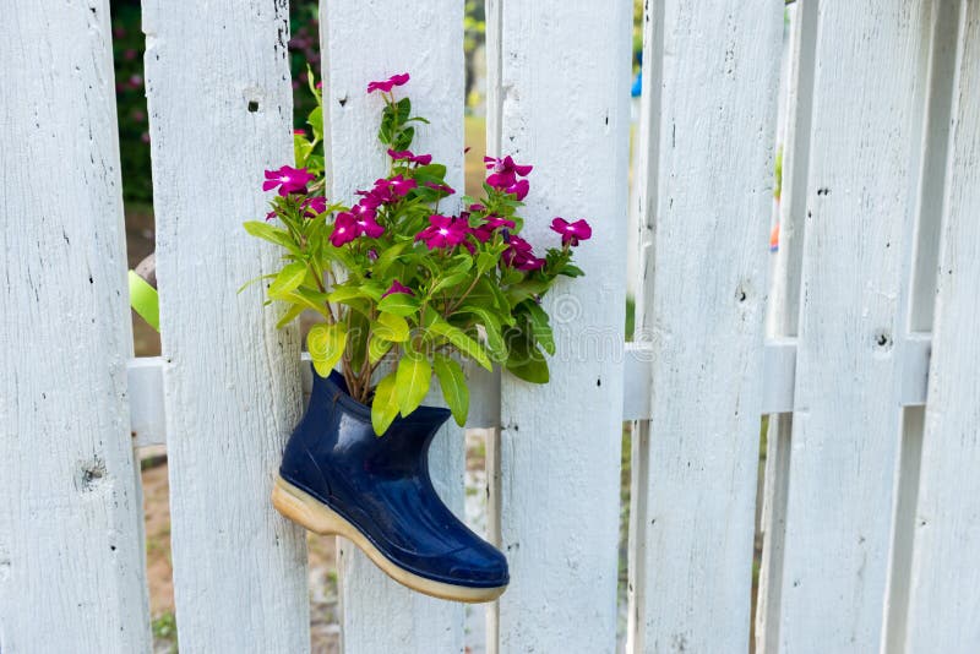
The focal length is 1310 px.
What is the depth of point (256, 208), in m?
1.359
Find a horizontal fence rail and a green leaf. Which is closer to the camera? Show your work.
Horizontal fence rail: at (490, 383), depth: about 146.3 cm
Green leaf: at (453, 387), depth: about 127.6 cm
Compare the depths: 127.6 < 146.3
Answer: green leaf
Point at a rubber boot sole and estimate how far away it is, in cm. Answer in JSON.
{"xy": [346, 529], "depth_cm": 132.1}
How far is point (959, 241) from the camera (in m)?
1.626
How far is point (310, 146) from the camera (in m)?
1.435
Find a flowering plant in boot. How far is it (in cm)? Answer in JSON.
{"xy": [412, 270], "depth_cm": 127.6}
